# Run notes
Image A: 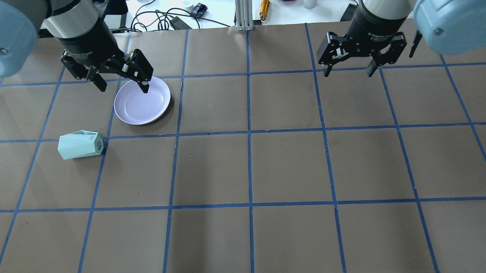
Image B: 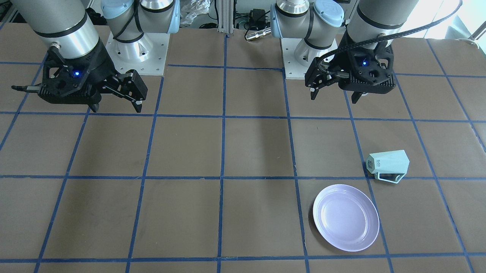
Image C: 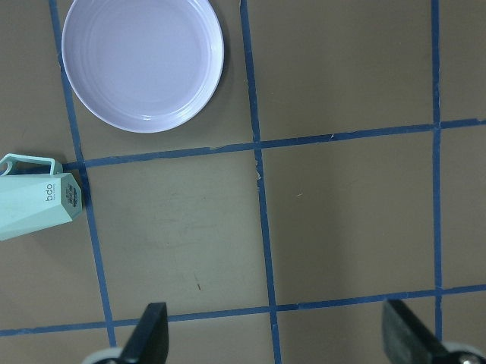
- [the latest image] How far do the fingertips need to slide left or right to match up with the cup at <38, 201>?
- left by 265 mm
